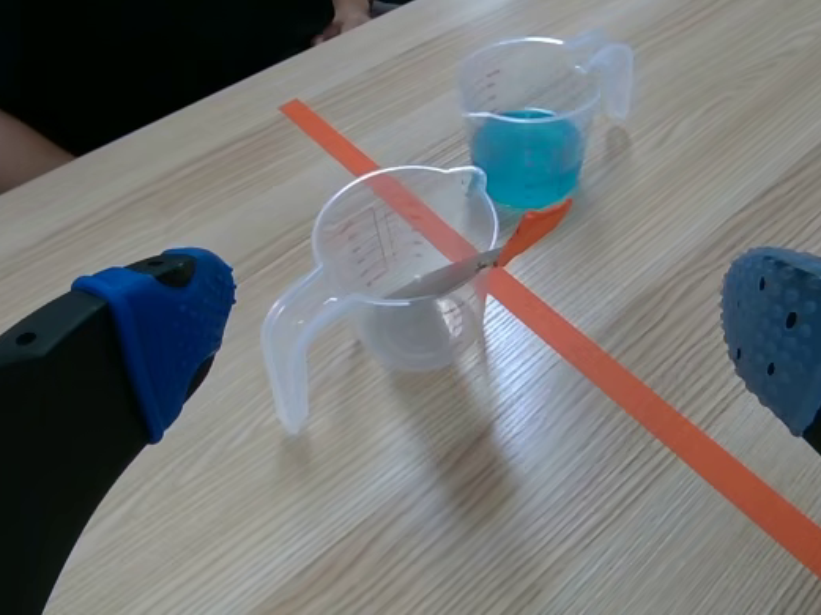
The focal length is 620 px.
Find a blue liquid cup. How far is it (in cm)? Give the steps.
Pixel: (534, 90)
Endpoints: (544, 38), (555, 202)
Apparent size = sqrt((555 - 544)**2 + (202 - 38)**2) = 164 px
True size ~ 11.1 cm
Distance from the camera = focal length * true size / apparent size = 620 * 11.1 / 164 = 42.0 cm
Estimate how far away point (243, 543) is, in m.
0.299
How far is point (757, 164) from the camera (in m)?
0.446
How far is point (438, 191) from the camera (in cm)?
34.5
